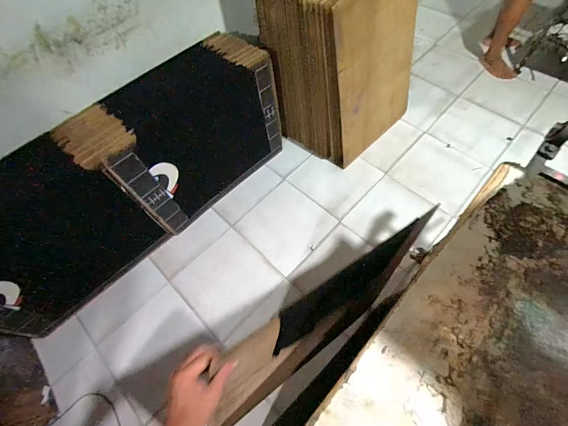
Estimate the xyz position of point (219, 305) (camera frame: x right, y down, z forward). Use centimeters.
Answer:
(-29.8, 42.2, 128.9)

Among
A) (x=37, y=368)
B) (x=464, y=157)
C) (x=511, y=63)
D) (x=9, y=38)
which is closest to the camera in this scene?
(x=9, y=38)

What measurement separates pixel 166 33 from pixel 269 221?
94.4cm

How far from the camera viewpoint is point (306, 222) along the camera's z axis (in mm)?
1477

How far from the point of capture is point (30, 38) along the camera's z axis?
0.848 m

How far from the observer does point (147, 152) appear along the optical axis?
115.9 centimetres

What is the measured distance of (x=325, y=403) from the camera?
474mm

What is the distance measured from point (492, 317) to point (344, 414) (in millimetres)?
319

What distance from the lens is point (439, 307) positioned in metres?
0.528

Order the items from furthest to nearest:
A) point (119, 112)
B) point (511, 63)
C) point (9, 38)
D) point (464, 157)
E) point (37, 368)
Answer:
point (511, 63) > point (464, 157) > point (37, 368) > point (119, 112) > point (9, 38)

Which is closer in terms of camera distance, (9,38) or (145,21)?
(9,38)

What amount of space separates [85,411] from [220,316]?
0.648 metres

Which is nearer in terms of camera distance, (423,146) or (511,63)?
(423,146)

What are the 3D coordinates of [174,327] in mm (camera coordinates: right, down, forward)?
(-509, 529, 1308)

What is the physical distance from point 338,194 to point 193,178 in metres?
0.762

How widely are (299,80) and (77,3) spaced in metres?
0.863

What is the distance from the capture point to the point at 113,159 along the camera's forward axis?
40.06 inches

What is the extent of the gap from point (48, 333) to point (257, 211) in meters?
1.086

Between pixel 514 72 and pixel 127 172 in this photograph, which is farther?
pixel 514 72

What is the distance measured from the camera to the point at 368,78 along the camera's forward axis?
1351mm

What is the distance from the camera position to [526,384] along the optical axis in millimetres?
470

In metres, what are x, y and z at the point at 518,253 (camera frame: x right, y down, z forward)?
(0.469, 0.081, 0.565)

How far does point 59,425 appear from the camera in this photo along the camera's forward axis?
114.6 cm
